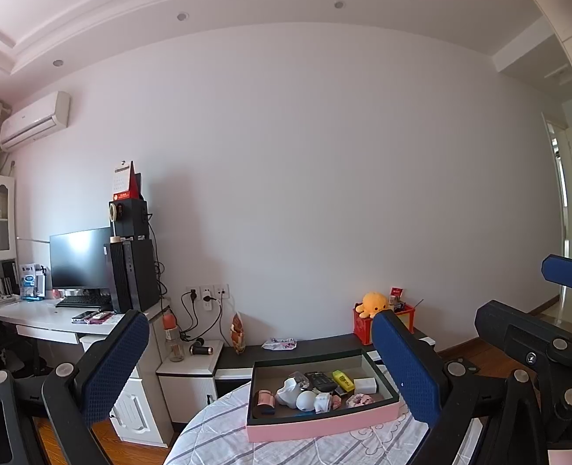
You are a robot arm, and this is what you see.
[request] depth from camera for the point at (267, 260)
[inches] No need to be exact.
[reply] Roughly 61 in.
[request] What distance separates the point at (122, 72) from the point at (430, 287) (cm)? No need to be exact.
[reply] Around 271 cm.
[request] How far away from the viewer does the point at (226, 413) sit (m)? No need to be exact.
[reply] Its depth is about 0.46 m.
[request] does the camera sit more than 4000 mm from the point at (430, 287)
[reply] nope
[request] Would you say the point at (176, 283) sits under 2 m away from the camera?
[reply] yep
